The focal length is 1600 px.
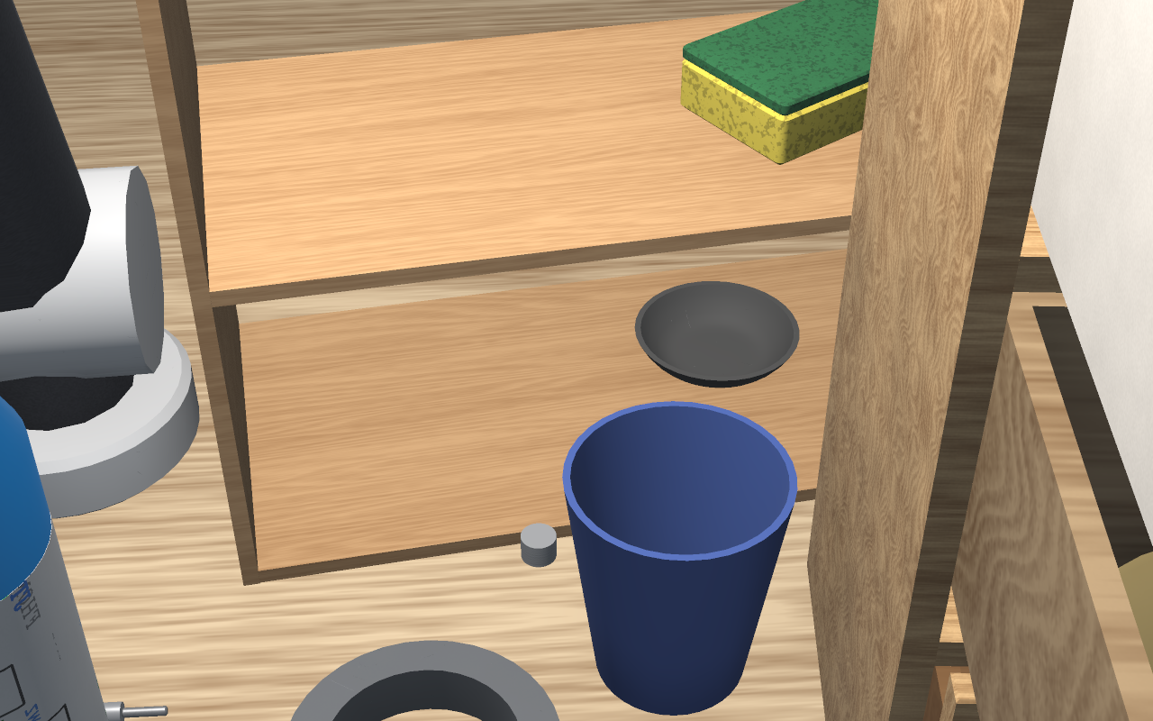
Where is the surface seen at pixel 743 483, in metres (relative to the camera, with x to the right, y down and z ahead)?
(0.068, 0.050, 0.649)

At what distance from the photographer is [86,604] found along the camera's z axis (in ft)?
2.294

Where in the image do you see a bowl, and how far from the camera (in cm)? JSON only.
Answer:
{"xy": [716, 333], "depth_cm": 83.4}

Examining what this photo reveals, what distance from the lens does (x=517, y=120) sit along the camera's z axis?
71.3cm

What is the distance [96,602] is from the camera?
700 mm

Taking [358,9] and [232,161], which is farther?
[358,9]

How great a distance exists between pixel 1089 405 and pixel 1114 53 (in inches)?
5.67

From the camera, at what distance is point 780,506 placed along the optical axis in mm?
622

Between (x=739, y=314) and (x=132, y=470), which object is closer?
(x=132, y=470)

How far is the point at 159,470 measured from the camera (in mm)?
754

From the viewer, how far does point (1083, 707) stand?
14.19 inches

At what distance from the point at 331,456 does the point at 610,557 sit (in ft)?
0.716

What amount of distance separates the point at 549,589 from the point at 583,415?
0.111 meters

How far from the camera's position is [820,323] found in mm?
847

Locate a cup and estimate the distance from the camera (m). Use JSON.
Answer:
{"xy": [684, 506], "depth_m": 0.670}

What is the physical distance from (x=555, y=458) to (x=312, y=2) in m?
0.535

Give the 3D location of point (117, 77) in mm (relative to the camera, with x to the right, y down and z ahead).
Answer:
(-308, -190, 1074)

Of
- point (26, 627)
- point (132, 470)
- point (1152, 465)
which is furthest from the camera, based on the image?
point (132, 470)

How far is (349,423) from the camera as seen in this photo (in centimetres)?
78.3
